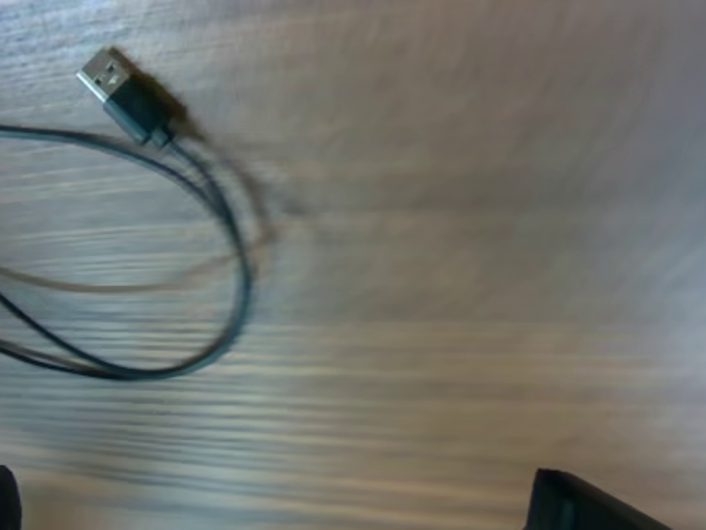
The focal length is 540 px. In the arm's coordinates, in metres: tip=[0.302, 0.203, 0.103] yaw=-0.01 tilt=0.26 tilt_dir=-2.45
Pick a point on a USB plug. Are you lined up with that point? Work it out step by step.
USB plug: pixel (127, 93)
Going straight down, the gripper lands at: (348, 217)
Gap right in the image ≈ -0.073 m
Gap up in the image ≈ 0.039 m
Image right, in the arm's axes = (cos(yaw), sin(yaw)) = (cos(-0.01), sin(-0.01)) = (1.000, -0.010)
Image up, in the arm's axes = (-sin(yaw), cos(yaw)) = (0.010, 1.000)
Move = gap right * image right + gap up * image up = -0.073 * (1.000, -0.010) + 0.039 * (0.010, 1.000) = (-0.073, 0.040) m
Goal = tip + move = (0.302, 0.203) + (-0.073, 0.040) = (0.229, 0.243) m
Distance to move = sqrt((-0.073)^2 + 0.040^2) = 0.083 m
Lined up (within 0.02 m)? 0.083 >= 0.02, so no
